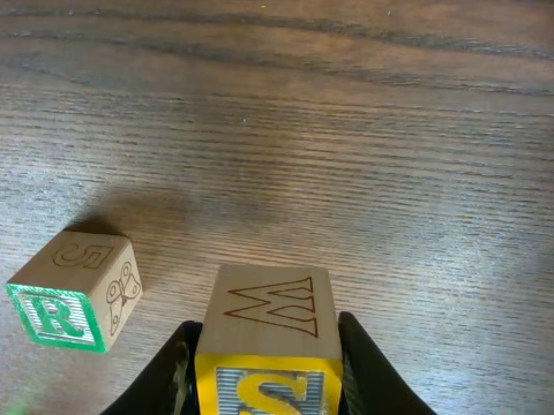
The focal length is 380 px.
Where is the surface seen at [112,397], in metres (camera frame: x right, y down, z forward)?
(-0.091, 0.105, 0.201)

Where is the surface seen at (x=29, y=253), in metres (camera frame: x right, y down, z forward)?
(-0.104, 0.019, 0.151)

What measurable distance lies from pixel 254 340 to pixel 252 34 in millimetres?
76

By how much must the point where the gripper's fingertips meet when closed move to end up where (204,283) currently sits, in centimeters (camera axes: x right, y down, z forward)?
(-2.3, -0.4, 5.2)

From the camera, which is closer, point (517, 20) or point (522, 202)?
point (517, 20)

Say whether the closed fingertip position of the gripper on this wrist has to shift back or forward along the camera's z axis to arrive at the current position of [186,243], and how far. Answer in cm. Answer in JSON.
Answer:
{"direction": "forward", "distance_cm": 4.3}

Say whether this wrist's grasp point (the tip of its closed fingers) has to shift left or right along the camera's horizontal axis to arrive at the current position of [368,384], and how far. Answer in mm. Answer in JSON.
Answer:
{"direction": "right", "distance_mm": 21}

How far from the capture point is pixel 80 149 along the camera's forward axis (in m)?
0.12

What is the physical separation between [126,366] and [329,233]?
0.427 feet

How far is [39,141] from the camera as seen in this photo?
12.2cm

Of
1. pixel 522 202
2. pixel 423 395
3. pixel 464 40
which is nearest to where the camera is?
pixel 464 40

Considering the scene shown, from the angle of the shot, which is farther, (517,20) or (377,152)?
(377,152)

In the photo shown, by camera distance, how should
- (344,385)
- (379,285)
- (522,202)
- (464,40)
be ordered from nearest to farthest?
(344,385) < (464,40) < (522,202) < (379,285)

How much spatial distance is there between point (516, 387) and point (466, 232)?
83mm

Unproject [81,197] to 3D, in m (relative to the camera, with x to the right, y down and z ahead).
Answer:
(-0.071, -0.004, 0.132)

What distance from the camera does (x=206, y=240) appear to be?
5.33 inches

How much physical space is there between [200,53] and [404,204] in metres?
0.07

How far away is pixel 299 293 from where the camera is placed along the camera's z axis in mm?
90

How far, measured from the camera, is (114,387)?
196 millimetres

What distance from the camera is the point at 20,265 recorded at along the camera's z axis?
0.16 m

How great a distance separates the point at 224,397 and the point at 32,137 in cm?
10.5

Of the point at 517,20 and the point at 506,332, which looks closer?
the point at 517,20

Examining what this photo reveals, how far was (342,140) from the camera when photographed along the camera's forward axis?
0.11m

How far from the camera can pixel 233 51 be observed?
0.330 ft

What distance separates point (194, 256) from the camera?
140mm

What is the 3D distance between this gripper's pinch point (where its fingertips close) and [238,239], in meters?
0.04
